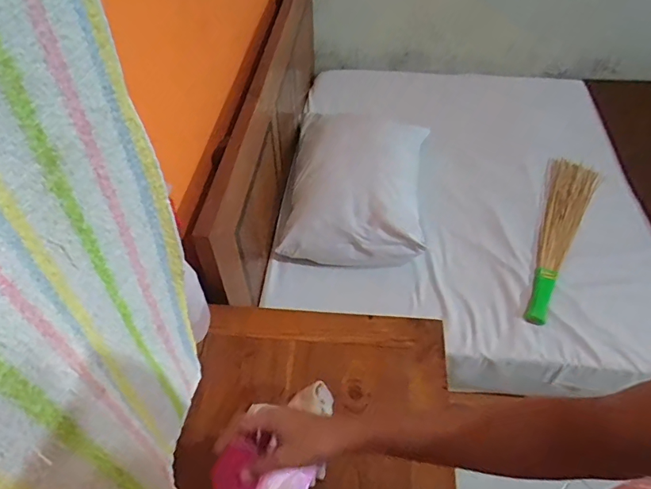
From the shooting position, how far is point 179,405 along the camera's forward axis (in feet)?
1.60

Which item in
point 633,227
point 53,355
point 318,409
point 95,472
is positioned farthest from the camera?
point 633,227

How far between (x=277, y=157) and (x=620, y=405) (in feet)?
3.14

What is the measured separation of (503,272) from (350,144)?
1.693ft

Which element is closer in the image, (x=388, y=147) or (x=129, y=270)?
(x=129, y=270)

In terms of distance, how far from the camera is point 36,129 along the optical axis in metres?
0.26

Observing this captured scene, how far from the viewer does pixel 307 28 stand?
1.57m

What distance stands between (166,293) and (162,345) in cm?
5.0

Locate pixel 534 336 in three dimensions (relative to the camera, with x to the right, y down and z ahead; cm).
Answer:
(46.7, 20.7, 105.1)

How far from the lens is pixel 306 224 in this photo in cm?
109.2

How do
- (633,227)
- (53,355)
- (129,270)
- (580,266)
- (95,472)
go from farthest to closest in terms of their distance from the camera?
(633,227) → (580,266) → (129,270) → (95,472) → (53,355)

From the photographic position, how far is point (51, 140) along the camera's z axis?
0.27 m

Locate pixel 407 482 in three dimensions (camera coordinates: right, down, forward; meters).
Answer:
(0.107, 0.311, 0.614)

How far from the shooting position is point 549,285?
1.14 m

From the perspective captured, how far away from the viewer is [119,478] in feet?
1.04

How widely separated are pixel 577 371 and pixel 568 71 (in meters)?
1.45

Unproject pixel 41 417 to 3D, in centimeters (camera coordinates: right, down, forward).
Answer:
(-14.5, 8.8, 24.0)

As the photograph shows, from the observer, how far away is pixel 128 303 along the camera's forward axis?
0.38 metres

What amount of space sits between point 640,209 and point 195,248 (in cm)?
125.2

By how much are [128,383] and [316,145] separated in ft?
3.31

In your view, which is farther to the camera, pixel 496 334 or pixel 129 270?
pixel 496 334

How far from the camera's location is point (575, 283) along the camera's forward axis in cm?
115.3

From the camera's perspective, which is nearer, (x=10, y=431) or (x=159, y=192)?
(x=10, y=431)
